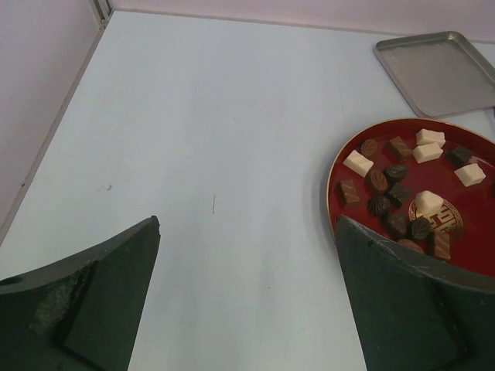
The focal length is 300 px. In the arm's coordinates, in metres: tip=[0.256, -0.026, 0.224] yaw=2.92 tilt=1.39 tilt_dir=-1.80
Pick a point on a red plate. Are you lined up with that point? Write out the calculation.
Red plate: pixel (466, 216)
Spot straight below the gripper: (242, 298)
Error right in the image ≈ 0.296 m
Error up in the image ≈ 0.102 m
Image right, in the arm's axes = (cos(yaw), sin(yaw)) = (cos(2.92), sin(2.92)) = (-0.976, 0.220)
Image up, in the arm's axes = (-sin(yaw), cos(yaw)) = (-0.220, -0.976)
Move = error right × image right + error up × image up = 0.296 × (-0.976, 0.220) + 0.102 × (-0.220, -0.976) = (-0.311, -0.034) m
Goal = tip + move = (0.256, -0.026) + (-0.311, -0.034) = (-0.055, -0.060) m
Distance to move = √((-0.311)² + (-0.034)²) = 0.313 m
Lined up (within 0.02 m)? 0.313 ≥ 0.02, so no
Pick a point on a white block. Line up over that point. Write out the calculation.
White block: pixel (356, 161)
Spot straight below the gripper: (242, 298)
Error right in the image ≈ 0.155 m
Error up in the image ≈ 0.174 m
Image right, in the arm's axes = (cos(yaw), sin(yaw)) = (cos(2.92), sin(2.92)) = (-0.976, 0.220)
Image up, in the arm's axes = (-sin(yaw), cos(yaw)) = (-0.220, -0.976)
Move = error right × image right + error up × image up = 0.155 × (-0.976, 0.220) + 0.174 × (-0.220, -0.976) = (-0.190, -0.136) m
Goal = tip + move = (0.256, -0.026) + (-0.190, -0.136) = (0.066, -0.162) m
Distance to move = √((-0.190)² + (-0.136)²) = 0.234 m
Lined up already (within 0.02 m)? 0.234 ≥ 0.02, so no
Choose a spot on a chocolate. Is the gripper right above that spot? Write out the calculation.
Chocolate: pixel (396, 144)
Spot straight below the gripper: (242, 298)
Error right in the image ≈ 0.219 m
Error up in the image ≈ 0.205 m
Image right, in the arm's axes = (cos(yaw), sin(yaw)) = (cos(2.92), sin(2.92)) = (-0.976, 0.220)
Image up, in the arm's axes = (-sin(yaw), cos(yaw)) = (-0.220, -0.976)
Move = error right × image right + error up × image up = 0.219 × (-0.976, 0.220) + 0.205 × (-0.220, -0.976) = (-0.259, -0.152) m
Goal = tip + move = (0.256, -0.026) + (-0.259, -0.152) = (-0.003, -0.178) m
Distance to move = √((-0.259)² + (-0.152)²) = 0.300 m
Lined up (within 0.02 m)? 0.300 ≥ 0.02, so no
